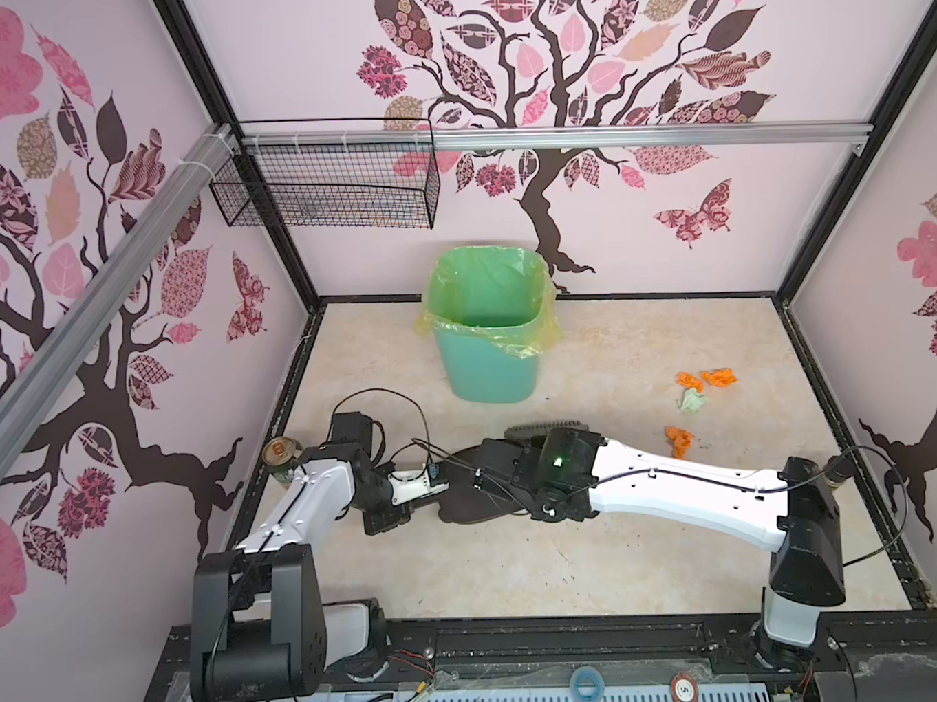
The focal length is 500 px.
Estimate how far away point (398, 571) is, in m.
0.844
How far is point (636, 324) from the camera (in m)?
1.189
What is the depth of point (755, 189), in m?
1.083
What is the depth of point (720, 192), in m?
1.085
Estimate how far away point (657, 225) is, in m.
1.139
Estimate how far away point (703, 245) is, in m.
1.183
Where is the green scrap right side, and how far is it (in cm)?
(692, 400), 103.2 cm
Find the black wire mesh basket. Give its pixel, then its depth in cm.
(287, 172), 95.4 cm
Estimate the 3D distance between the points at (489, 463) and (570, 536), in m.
0.394
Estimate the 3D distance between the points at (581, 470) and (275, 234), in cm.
90.2
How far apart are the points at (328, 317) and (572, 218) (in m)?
0.627
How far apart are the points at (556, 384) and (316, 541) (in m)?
0.634
